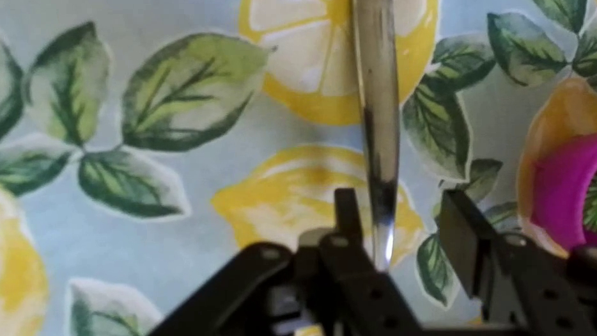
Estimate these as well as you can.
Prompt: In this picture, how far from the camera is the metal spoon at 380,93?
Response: 16.7 centimetres.

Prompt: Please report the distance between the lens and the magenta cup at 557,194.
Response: 18.7 centimetres.

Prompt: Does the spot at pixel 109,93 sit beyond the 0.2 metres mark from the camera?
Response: Nope.

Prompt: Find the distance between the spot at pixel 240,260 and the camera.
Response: 11.7 centimetres.

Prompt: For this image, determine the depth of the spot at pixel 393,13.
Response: 16.7 centimetres.

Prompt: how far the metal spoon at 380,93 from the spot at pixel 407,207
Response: 5.2 centimetres.

